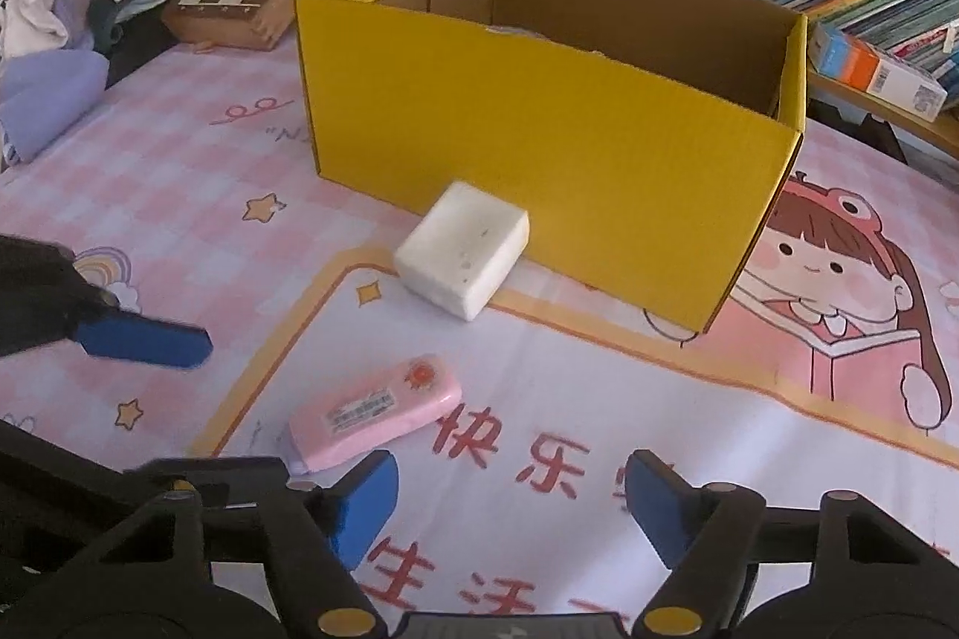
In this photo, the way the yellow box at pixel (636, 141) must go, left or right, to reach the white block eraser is left.
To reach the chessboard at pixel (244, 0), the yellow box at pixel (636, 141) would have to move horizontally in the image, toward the left.
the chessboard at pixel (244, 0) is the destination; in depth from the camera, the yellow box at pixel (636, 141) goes farther
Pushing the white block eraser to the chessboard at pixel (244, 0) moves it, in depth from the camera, farther
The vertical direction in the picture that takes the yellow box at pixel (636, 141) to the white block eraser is down.
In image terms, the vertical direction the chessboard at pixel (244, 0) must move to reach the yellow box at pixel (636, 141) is down.
